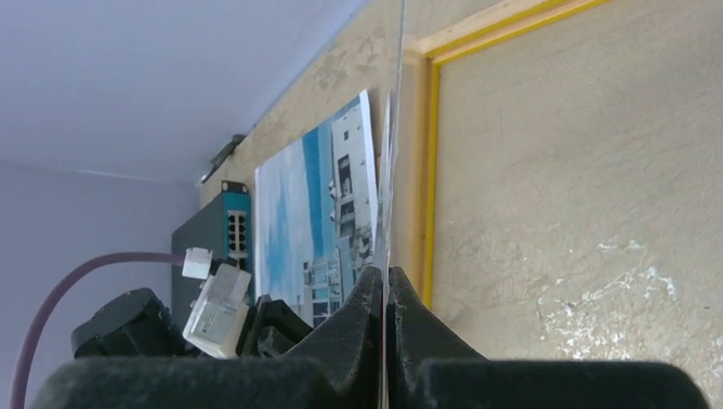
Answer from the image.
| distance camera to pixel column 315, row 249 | 55.7 centimeters |
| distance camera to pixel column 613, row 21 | 28.7 centimeters |
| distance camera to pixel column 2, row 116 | 71.3 centimeters |
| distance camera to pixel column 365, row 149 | 48.7 centimeters |
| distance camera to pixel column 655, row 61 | 26.4 centimeters |
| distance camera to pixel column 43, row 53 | 59.5 centimeters |
